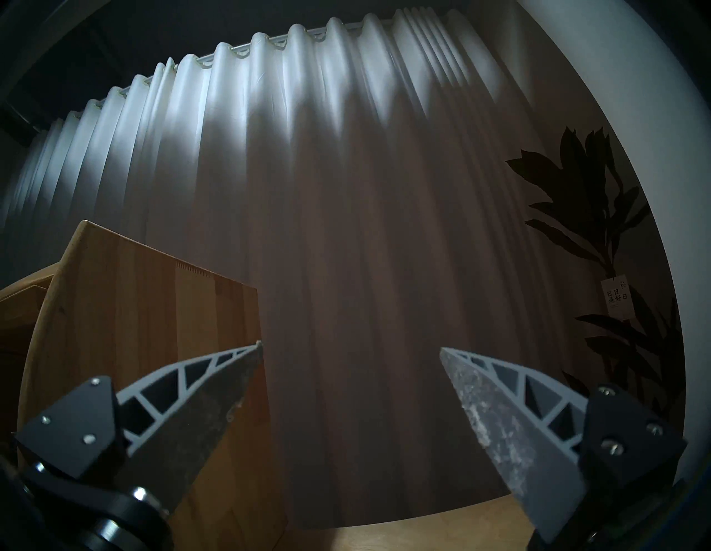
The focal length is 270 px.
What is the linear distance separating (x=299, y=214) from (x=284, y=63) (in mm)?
963

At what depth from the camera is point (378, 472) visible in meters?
0.79

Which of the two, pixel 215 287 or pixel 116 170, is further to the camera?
pixel 116 170

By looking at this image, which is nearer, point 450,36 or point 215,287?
point 215,287

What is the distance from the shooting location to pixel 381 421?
2.746ft

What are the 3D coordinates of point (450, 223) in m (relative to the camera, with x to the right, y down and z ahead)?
(0.373, -0.186, 1.003)

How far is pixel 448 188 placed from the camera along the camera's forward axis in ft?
3.42

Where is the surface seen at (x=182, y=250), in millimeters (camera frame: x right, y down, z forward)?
(-695, -94, 1061)

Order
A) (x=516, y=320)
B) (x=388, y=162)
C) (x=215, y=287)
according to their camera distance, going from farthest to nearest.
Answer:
(x=388, y=162)
(x=516, y=320)
(x=215, y=287)

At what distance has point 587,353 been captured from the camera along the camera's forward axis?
85.7cm

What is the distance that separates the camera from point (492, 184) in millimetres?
1040

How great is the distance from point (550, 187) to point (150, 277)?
100.1cm

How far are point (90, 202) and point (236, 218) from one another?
84.3cm

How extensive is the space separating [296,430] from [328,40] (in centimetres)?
187.0

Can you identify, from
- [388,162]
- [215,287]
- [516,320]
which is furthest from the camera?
[388,162]

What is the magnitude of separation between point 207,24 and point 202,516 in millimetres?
4259

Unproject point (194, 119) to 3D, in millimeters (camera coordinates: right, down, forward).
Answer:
(-803, -787, 1256)

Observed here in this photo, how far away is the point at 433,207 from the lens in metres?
1.01

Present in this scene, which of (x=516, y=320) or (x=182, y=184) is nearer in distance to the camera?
(x=516, y=320)

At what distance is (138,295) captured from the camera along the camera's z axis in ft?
0.71

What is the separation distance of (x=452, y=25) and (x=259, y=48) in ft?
3.67

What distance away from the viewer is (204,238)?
3.484 ft

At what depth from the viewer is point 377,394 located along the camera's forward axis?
33.89 inches
